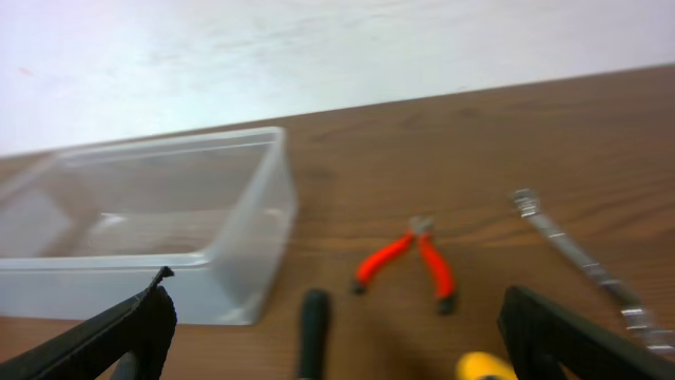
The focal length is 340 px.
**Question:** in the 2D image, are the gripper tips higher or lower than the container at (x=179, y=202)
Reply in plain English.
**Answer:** The gripper tips are lower in the 2D image.

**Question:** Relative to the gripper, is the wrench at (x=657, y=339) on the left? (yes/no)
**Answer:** no

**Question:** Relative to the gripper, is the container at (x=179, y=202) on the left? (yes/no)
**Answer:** yes

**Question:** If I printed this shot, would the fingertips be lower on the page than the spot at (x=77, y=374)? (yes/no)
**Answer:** No.

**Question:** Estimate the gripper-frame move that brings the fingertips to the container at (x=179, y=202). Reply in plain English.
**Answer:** It's 19.7 cm left, 12.2 cm down and 31.1 cm forward in the gripper's frame.

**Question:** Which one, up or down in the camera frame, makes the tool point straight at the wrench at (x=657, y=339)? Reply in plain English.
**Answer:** Go down.

